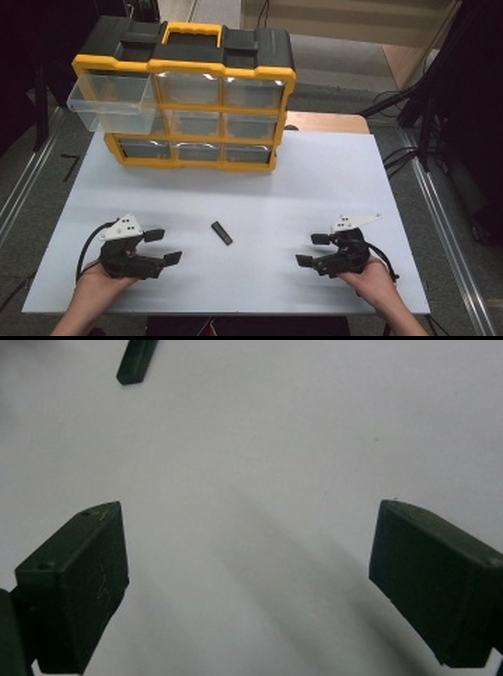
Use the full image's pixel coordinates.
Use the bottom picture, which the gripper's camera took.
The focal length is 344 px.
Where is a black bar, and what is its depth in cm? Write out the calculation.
Pixel: (136, 361)
Edge pixels: (123, 357), (149, 366)
Size in pixels = sqrt((149 - 123)^2 + (366 - 357)^2) = 28 px
Physical size: about 1.8 cm
Depth = focal length * physical size / size in pixels = 344 * 1.8 / 28 = 22.1 cm
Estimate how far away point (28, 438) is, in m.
0.230
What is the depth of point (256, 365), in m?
0.185
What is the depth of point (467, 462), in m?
0.124
